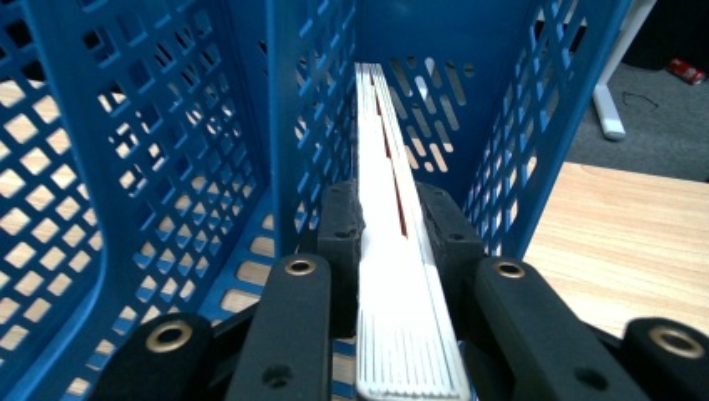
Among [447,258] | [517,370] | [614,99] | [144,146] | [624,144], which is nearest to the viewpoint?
[517,370]

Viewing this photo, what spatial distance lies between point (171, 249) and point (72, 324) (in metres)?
0.102

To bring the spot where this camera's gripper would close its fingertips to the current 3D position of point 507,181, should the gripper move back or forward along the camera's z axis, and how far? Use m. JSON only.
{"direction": "forward", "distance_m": 0.038}

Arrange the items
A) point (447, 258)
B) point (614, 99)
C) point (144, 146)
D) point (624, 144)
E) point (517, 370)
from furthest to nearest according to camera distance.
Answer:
point (614, 99)
point (624, 144)
point (144, 146)
point (447, 258)
point (517, 370)

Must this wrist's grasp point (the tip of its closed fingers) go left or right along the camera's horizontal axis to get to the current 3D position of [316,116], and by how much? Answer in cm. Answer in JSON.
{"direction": "left", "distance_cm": 2.4}

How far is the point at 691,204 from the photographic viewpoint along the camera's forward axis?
1.010 ft

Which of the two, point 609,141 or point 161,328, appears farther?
point 609,141

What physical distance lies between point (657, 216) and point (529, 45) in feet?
0.791

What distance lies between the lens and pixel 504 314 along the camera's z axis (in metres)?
0.062

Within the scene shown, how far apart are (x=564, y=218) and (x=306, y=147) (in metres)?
0.250

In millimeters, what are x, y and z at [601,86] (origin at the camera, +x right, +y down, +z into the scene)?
(989, -457, 1442)

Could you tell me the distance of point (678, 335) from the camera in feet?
0.190

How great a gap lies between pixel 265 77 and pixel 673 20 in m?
1.908

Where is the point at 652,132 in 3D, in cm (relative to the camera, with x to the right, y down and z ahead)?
(108.1, -24.4, 130.3)

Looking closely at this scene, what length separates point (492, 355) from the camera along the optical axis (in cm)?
6.8

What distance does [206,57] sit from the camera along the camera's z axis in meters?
0.210

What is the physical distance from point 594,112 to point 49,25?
165.3 centimetres

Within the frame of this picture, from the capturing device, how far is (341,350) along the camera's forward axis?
0.230 m

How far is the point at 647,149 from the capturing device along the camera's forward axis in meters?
1.246

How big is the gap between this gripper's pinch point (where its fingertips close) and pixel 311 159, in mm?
54

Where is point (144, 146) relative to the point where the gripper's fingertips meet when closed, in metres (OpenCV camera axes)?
(-0.107, -0.032, 0.057)

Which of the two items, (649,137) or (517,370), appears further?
(649,137)

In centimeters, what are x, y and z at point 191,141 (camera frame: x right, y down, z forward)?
(-9.1, -3.3, 20.3)

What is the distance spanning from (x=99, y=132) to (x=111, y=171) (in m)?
0.017

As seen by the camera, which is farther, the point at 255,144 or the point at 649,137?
the point at 649,137

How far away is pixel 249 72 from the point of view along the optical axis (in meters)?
0.236

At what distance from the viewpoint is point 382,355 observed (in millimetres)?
66
